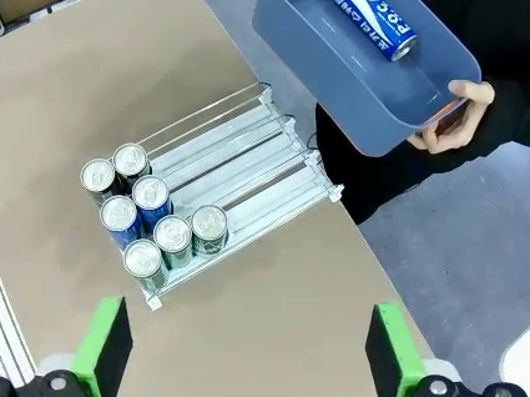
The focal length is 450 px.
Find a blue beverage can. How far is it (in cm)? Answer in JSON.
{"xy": [151, 194], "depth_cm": 61.7}
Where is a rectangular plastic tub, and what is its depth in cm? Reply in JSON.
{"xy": [364, 109], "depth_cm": 52.0}
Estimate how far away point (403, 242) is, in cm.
175.5
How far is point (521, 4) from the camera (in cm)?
50.0
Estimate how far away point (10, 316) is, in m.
0.791
